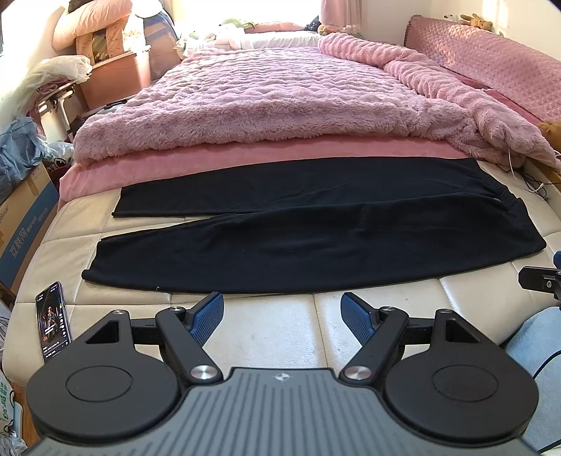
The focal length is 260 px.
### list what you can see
Black gripper jaws, a dark cloth, a pink fluffy blanket, a cream padded surface, a black handheld device with buttons, boxes and plastic bags.

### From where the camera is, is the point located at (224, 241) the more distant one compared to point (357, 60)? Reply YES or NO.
NO

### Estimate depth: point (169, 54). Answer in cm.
~167.1 centimetres

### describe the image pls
A wrist camera view of two black gripper jaws in front of a bed with a dark garment or cloth laid out on its cream padded edge, a pink fluffy blanket behind it and clutter around the sides.

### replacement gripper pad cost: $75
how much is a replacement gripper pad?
$75

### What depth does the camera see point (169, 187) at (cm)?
~53.0 centimetres

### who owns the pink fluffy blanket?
can't tell from the photo

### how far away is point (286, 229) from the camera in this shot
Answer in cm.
~42.4 centimetres

